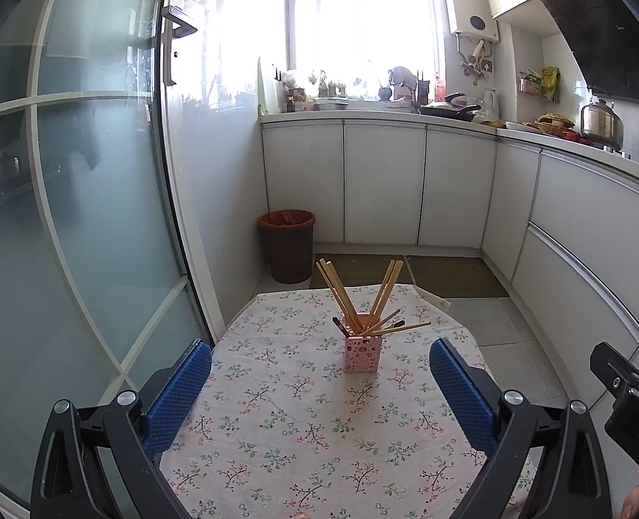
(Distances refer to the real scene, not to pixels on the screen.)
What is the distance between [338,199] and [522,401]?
4.392 ft

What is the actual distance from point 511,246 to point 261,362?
46.47 inches

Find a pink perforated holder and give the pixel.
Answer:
[361, 353]

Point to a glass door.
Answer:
(82, 222)

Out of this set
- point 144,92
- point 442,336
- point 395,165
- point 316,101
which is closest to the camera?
point 144,92

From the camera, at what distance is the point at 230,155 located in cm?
91.6

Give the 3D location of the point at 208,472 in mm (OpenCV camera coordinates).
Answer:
(-183, 347, 307)

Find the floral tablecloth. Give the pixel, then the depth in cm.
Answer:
[305, 436], 38.6 cm

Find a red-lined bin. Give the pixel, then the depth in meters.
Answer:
(287, 250), 1.202 meters

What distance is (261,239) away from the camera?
130.3 centimetres

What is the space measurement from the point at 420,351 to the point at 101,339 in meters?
0.603

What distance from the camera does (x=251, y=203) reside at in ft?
3.807

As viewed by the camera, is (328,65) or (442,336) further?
(328,65)

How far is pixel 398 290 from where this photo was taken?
73.4 centimetres

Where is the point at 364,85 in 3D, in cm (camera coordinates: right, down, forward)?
(30.9, -120.9, 156.2)

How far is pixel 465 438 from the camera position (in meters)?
0.341

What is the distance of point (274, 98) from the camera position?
130.6cm

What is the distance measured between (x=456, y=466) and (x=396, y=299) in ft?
1.539

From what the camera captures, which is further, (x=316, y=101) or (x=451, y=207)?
(x=316, y=101)

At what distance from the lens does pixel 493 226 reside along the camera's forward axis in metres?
1.210

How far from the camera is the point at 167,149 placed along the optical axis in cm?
39.7
